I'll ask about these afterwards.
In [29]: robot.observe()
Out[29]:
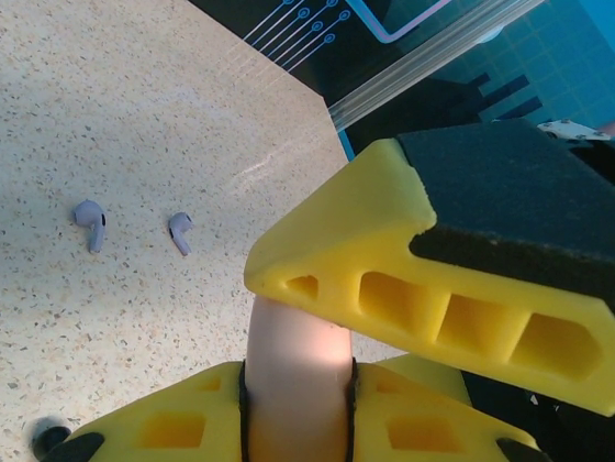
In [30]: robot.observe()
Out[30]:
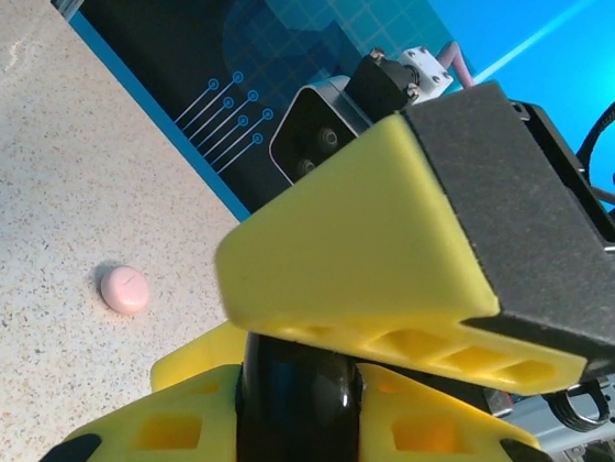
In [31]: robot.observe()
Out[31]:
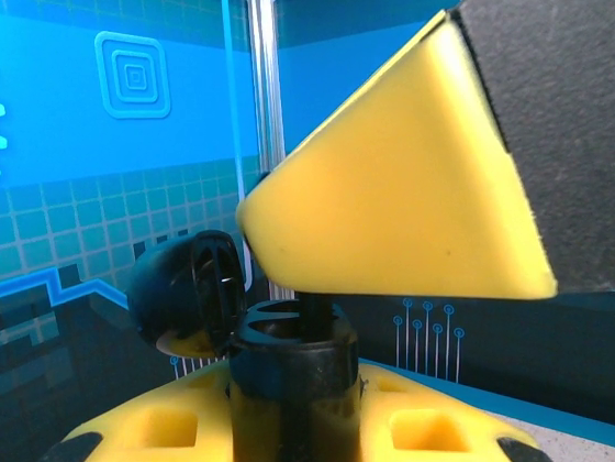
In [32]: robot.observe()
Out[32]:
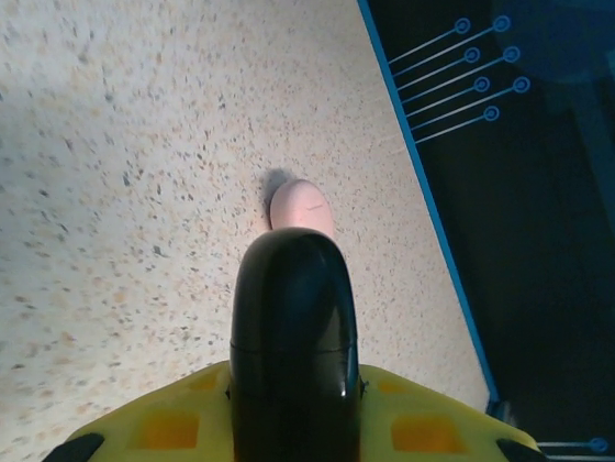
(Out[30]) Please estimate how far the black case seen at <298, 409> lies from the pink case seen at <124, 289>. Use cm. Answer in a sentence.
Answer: Going straight from the black case seen at <298, 409> to the pink case seen at <124, 289> covers 37.3 cm.
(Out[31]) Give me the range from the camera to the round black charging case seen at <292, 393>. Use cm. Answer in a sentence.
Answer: Looking through the camera, the round black charging case seen at <292, 393> is about 6.0 cm away.
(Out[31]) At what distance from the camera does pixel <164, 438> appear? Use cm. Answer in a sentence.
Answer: Seen from the camera, pixel <164, 438> lies at a depth of 6.4 cm.
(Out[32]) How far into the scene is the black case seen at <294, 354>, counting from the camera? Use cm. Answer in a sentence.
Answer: The camera sees the black case seen at <294, 354> at a depth of 6.5 cm.
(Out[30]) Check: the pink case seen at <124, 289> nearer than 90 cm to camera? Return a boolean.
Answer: true
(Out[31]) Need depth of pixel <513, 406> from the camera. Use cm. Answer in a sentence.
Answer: The range from the camera to pixel <513, 406> is 68.4 cm.
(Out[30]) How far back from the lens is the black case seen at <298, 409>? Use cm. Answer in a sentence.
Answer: From the lens, the black case seen at <298, 409> is about 6.8 cm away.
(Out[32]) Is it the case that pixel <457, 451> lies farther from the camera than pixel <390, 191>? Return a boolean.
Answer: false
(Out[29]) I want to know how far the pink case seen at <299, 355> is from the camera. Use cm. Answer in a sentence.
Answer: As far as I can tell, the pink case seen at <299, 355> is 7.5 cm from the camera.
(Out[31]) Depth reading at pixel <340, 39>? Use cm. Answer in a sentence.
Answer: Measured from the camera, pixel <340, 39> is 73.5 cm away.
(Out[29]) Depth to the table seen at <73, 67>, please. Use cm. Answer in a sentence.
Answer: The table seen at <73, 67> appears at a camera distance of 31.3 cm.
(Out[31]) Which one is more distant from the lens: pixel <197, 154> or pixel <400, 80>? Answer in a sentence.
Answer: Of pixel <197, 154> and pixel <400, 80>, the one sitting further away is pixel <197, 154>.
